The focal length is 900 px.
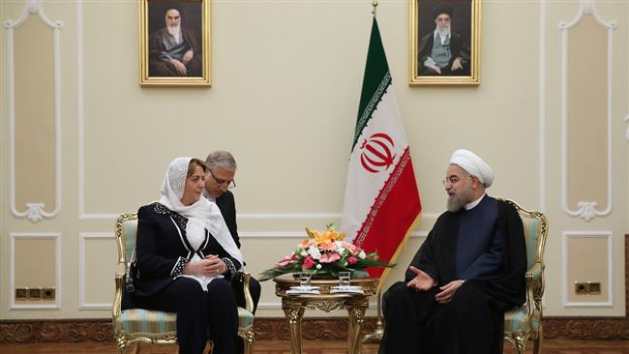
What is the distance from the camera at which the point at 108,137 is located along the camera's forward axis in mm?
7434

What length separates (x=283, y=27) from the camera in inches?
294

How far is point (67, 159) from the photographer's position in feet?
24.4

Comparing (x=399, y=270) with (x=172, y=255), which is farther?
(x=399, y=270)

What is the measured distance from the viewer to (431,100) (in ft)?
24.5

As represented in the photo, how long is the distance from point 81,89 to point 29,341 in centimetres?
213

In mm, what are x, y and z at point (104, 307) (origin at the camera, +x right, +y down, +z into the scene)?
(-1744, 1078, 7422)

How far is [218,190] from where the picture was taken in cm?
596

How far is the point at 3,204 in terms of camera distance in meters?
7.39

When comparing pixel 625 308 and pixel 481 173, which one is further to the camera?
pixel 625 308

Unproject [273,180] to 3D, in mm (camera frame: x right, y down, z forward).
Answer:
(-343, 28, 7473)

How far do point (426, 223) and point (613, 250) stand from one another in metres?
1.58

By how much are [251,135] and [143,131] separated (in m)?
0.89

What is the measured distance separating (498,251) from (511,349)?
79.2 inches

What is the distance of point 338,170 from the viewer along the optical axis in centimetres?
748

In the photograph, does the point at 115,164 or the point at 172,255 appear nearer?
the point at 172,255

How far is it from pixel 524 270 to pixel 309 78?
112 inches

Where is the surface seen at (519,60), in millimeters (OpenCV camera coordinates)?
(1708, -973, 7477)

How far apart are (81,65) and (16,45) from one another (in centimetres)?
55

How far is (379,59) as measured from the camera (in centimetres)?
718

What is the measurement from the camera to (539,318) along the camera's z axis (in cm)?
543
